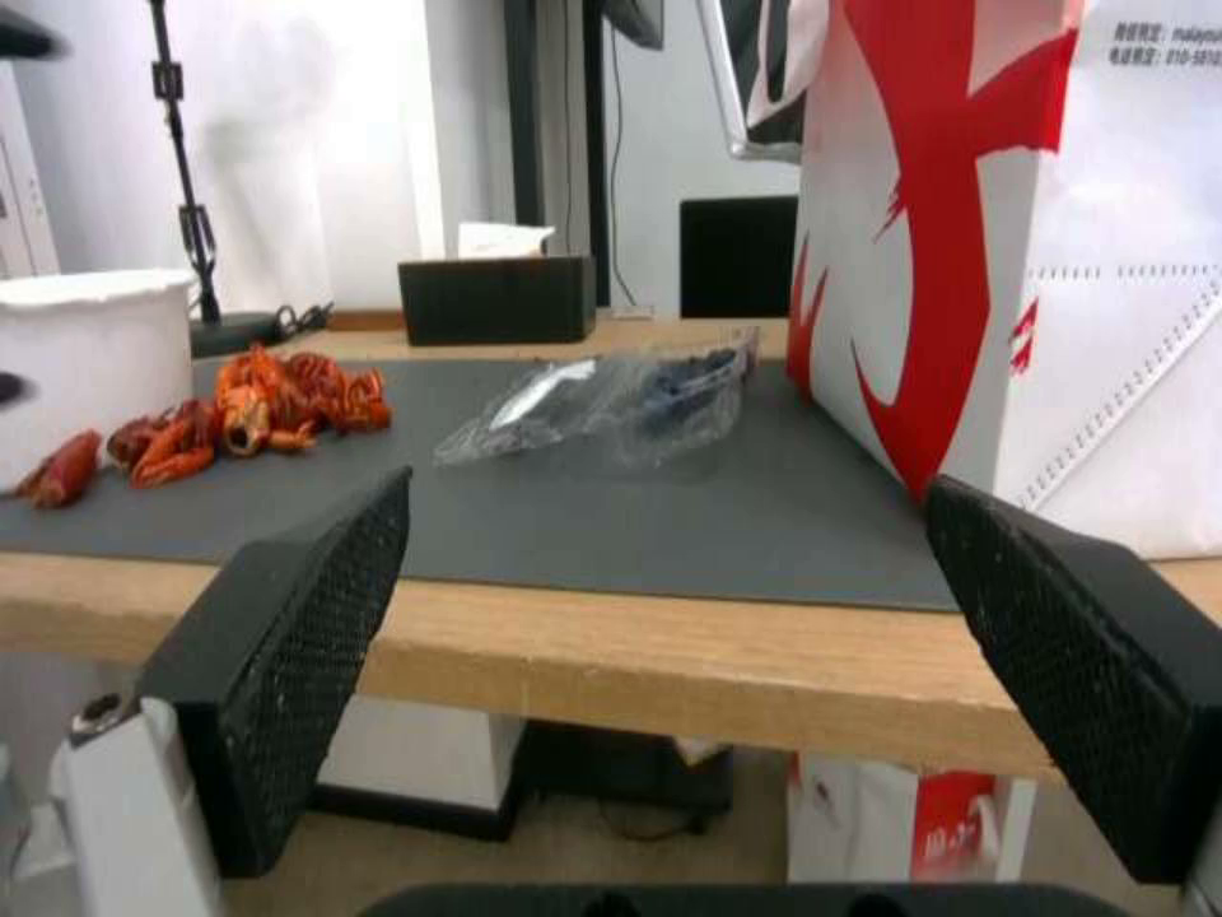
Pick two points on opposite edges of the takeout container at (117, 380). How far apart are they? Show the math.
Physical size ≈ 11.0 cm
Edge pixels: (26, 380), (191, 380)
Size in pixels = 191 − 26 = 165 px
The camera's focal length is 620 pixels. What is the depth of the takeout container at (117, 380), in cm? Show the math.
Distance from the camera = focal length × physical size / size in pixels = 620 × 11.0 / 165 = 41.3 cm
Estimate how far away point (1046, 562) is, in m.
0.089
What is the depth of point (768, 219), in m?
2.874
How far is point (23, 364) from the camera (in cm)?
37.7
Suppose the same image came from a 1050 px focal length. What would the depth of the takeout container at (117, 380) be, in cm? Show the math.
Distance from the camera = focal length × physical size / size in pixels = 1050 × 11.0 / 165 = 70.0 cm
